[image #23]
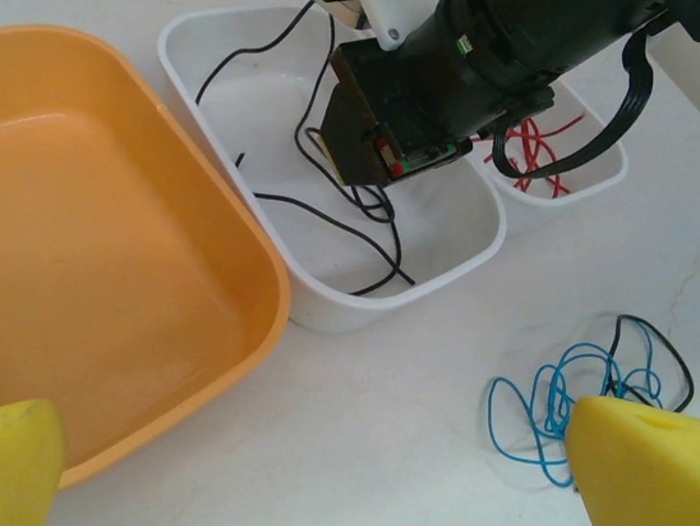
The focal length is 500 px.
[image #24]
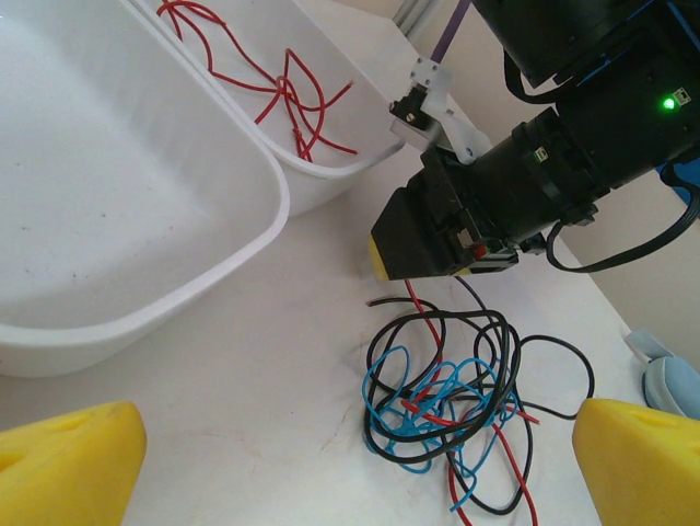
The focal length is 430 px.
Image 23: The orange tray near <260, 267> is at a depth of 10.2 in.
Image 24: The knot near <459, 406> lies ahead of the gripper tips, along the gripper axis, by 6.3 in.
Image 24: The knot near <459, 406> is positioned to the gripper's right.
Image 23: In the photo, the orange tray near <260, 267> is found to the left of the gripper.
